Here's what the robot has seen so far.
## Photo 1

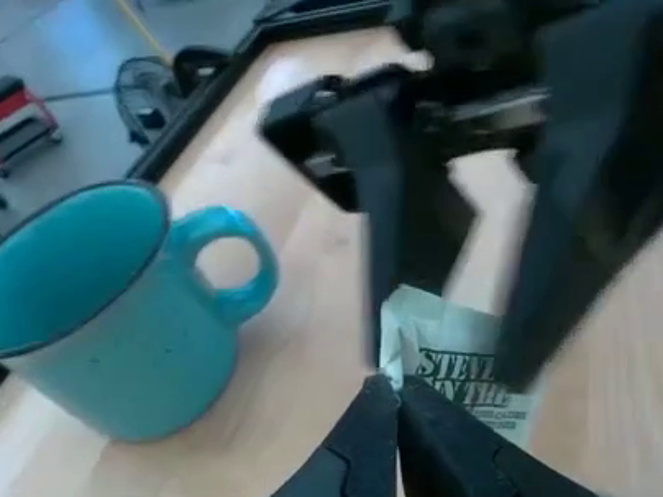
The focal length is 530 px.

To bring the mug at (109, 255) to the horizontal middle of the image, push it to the right.
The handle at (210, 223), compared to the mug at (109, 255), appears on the right side in the image.
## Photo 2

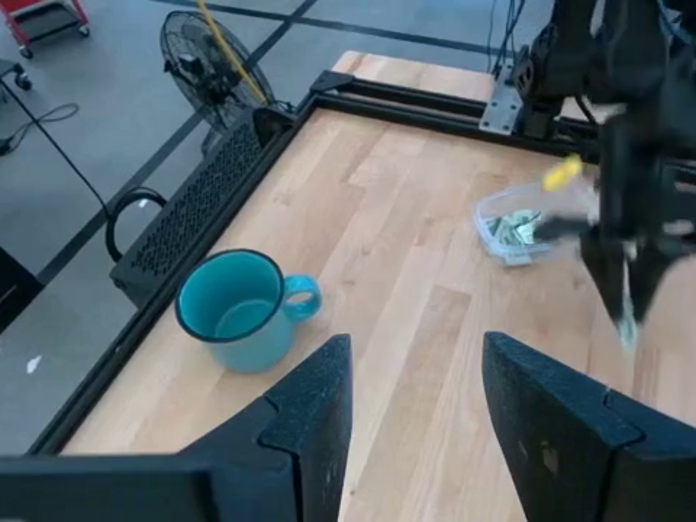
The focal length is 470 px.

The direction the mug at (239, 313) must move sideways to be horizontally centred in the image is right.
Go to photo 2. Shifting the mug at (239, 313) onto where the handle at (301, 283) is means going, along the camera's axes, 75 mm to the right, 36 mm up and 35 mm back.
